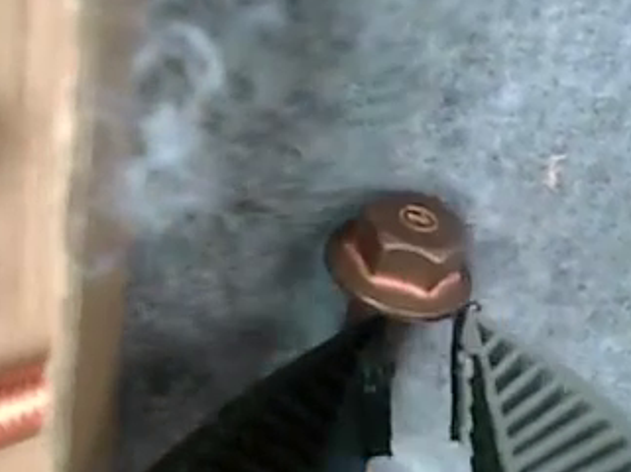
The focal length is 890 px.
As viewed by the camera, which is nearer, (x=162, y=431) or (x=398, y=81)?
(x=398, y=81)

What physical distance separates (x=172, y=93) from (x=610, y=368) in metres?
0.082

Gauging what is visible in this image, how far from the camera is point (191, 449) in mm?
103

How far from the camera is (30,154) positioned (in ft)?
0.349

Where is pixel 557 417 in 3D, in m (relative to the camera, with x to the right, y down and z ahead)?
(0.028, 0.021, 0.101)

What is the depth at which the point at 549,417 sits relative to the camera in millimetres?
102

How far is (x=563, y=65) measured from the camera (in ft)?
0.349

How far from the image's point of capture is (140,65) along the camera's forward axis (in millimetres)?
100

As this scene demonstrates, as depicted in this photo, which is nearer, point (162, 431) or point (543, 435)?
point (543, 435)

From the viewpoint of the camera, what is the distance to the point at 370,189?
0.113 metres

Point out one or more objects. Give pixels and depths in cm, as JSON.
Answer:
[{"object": "bolt", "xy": [398, 260], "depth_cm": 11.0}]

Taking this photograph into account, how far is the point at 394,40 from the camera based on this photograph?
0.102 metres

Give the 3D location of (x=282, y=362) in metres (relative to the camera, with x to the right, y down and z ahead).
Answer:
(-0.005, 0.018, 0.127)

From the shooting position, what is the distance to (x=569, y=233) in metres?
0.121

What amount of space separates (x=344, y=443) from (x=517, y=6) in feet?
0.186

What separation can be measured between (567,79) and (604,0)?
0.035ft

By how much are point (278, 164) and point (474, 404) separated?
3.9 cm
